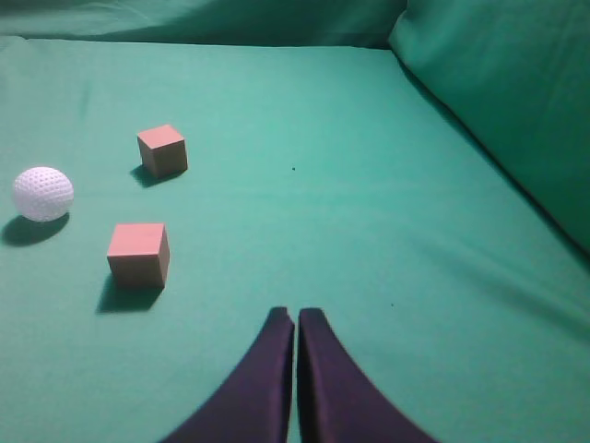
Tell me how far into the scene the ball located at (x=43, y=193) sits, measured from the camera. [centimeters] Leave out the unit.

32.1

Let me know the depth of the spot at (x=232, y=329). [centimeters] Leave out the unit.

27.3

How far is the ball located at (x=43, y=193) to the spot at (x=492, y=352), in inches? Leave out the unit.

12.3

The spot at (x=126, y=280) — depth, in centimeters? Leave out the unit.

29.1

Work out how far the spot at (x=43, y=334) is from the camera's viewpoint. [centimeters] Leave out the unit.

26.6

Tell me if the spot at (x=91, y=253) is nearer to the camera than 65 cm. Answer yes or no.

Yes.

